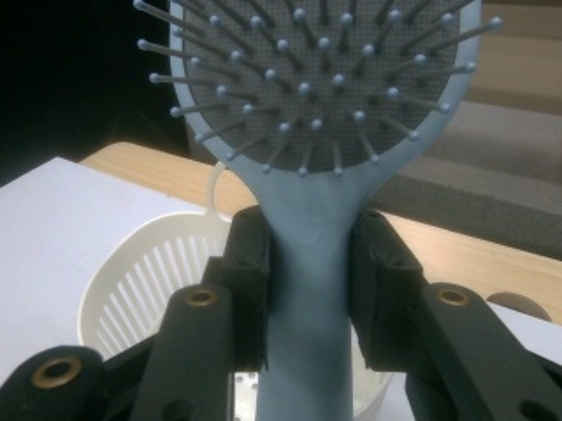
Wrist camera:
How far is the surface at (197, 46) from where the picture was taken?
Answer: 8.2 centimetres
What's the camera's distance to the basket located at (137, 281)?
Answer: 23.4 centimetres
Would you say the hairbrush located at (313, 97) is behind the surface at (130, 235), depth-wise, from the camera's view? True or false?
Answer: false
